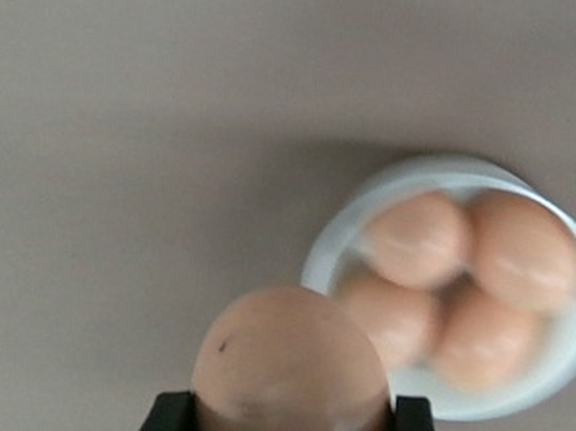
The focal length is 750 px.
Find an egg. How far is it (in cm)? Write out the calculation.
Location: (292, 414)
Opposite edges: (198, 426), (388, 405)
Apparent size = sqrt((388 - 198)^2 + (426 - 405)^2) = 191 px
True size: about 3.9 cm
Depth = focal length * true size / apparent size = 750 * 3.9 / 191 = 15.3 cm
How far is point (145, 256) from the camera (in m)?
0.36
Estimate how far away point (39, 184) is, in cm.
34.3
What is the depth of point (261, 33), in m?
0.31
